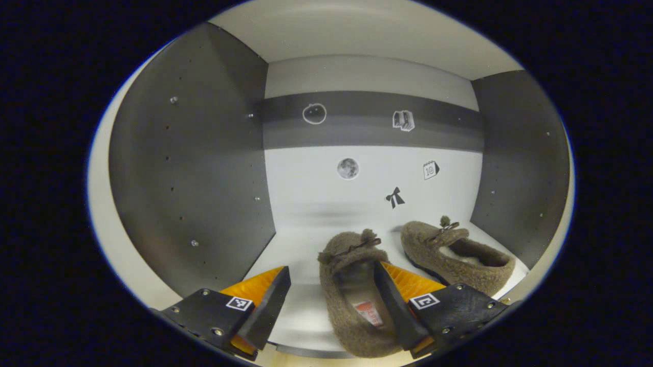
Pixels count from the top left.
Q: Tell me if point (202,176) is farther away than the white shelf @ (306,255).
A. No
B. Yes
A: A
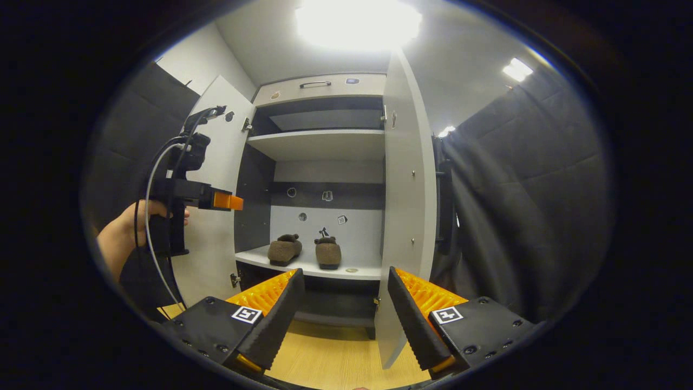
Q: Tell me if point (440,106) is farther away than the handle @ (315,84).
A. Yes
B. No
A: A
